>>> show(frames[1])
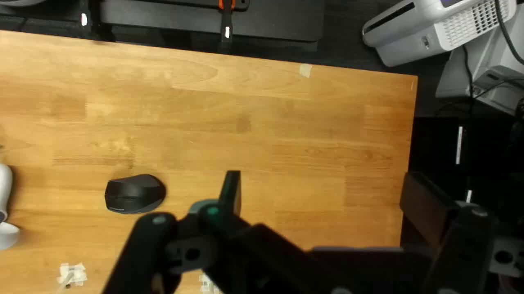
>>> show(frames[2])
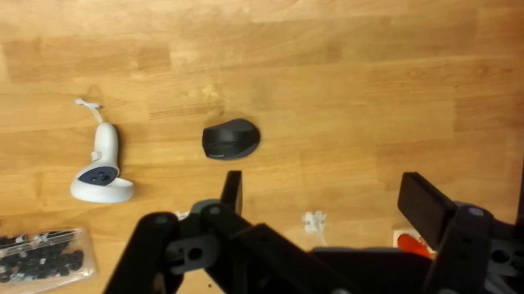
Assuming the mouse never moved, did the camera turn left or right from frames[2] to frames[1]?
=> right
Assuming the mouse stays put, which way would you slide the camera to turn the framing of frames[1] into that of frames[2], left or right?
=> left
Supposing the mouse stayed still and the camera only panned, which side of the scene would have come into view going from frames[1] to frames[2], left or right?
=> left
